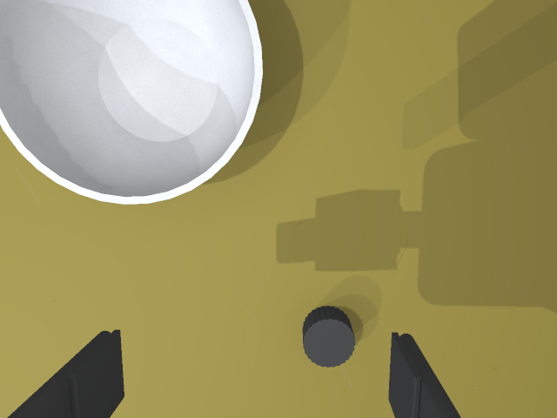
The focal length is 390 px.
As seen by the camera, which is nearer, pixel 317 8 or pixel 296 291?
pixel 317 8

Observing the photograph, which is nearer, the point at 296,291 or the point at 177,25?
the point at 177,25

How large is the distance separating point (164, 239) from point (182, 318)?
4.3 centimetres

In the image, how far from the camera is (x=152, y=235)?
200mm

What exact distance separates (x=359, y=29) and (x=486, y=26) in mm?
59

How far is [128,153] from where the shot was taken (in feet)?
0.596

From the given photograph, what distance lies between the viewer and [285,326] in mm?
204

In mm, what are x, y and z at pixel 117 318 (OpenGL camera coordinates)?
(-85, -58, -208)

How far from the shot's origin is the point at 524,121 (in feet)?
0.592

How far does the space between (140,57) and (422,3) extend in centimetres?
13.3

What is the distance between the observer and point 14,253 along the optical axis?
0.205 meters

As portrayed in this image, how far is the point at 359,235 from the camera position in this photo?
0.194 m

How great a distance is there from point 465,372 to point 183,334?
0.503 feet

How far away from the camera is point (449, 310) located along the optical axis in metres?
0.198

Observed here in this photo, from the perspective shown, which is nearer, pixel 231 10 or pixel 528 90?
pixel 231 10

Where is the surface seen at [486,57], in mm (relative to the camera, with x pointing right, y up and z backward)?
(98, 72, -177)

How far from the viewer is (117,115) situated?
0.611 feet
